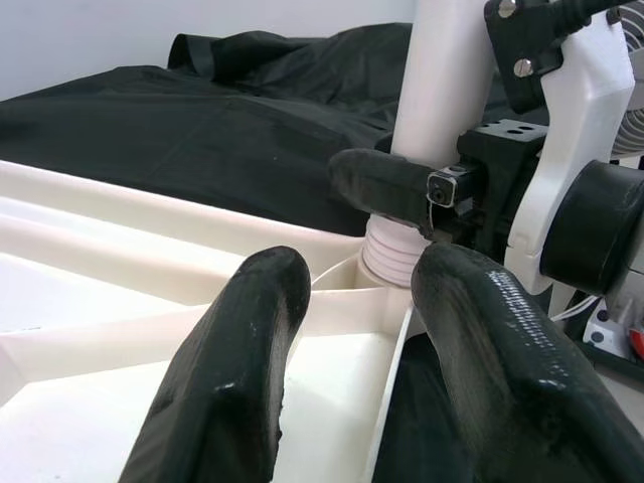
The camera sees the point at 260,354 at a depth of 6.1 cm.
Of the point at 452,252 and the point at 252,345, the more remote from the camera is the point at 452,252.
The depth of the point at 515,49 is 12.5 cm.
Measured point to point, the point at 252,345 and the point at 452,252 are 4.4 cm apart.
